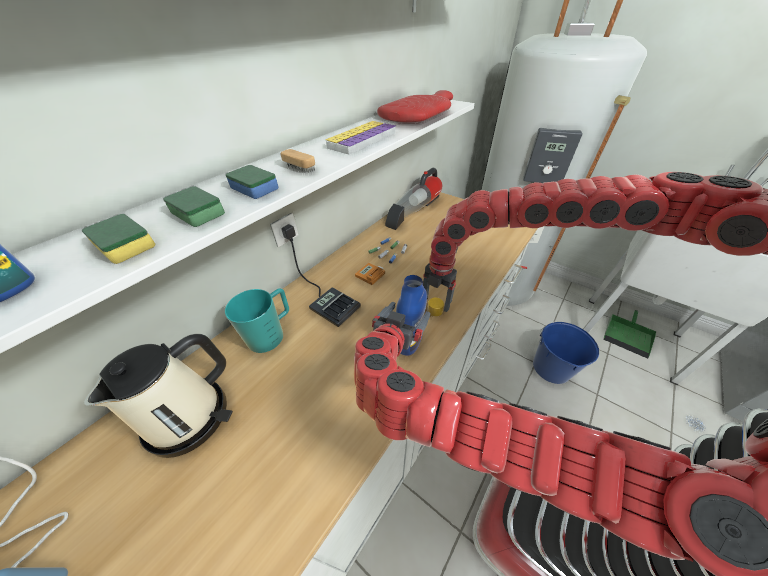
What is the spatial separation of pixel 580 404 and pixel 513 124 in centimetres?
150.1

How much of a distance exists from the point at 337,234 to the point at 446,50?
0.894 m

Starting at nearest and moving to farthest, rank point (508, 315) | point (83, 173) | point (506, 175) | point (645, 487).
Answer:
point (645, 487), point (83, 173), point (506, 175), point (508, 315)

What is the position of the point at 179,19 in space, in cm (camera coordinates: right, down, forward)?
(-37.3, -49.0, 54.1)

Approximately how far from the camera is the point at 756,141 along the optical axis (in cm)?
138.3

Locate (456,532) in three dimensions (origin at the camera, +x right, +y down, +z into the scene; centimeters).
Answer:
(30.1, 101.6, 123.3)

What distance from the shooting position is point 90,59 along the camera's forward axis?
18.77 inches

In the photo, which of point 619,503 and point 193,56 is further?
point 193,56

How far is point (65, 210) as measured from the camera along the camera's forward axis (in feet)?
1.722

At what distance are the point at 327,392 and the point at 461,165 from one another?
63.58 inches

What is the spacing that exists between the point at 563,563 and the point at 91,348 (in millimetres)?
1390

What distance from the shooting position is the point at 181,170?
2.107 feet

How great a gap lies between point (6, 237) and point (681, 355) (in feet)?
9.251

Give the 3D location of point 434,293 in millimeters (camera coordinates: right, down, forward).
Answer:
(170, 19, 999)

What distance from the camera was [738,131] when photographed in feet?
4.586

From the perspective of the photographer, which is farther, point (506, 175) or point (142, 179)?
point (506, 175)

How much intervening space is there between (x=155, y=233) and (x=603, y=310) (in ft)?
6.679

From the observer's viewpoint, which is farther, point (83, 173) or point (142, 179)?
point (142, 179)

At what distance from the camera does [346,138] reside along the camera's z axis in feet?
2.663

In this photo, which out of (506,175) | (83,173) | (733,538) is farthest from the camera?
(506,175)

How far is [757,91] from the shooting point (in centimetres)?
130.3

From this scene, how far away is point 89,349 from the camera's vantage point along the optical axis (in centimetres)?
64.2

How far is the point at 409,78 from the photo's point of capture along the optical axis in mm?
1114
